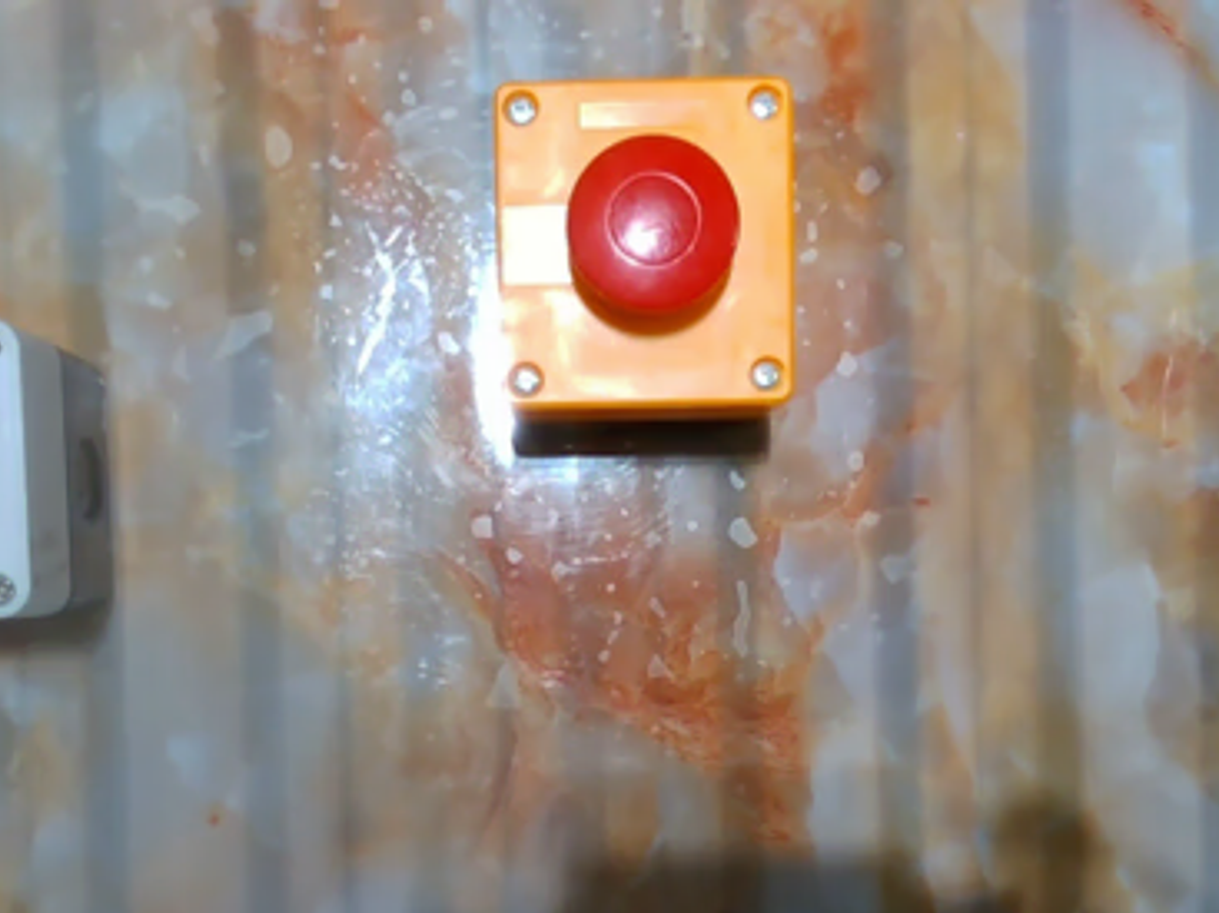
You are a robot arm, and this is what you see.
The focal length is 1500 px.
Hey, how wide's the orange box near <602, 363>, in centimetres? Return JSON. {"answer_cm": 7.1}
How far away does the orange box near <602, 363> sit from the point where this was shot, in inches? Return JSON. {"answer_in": 14.3}
